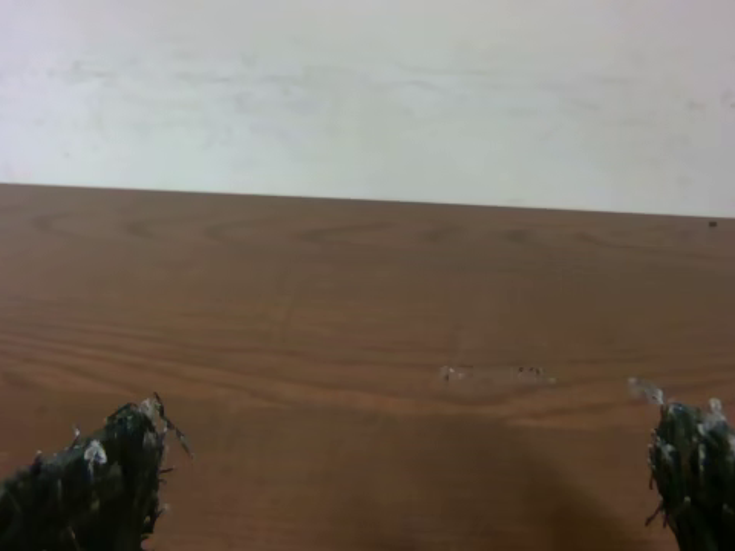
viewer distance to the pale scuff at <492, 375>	0.351 meters
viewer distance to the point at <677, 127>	0.524 meters
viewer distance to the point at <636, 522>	0.254 meters
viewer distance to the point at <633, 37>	0.489 meters
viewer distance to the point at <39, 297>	0.444 meters
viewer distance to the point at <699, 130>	0.523 meters
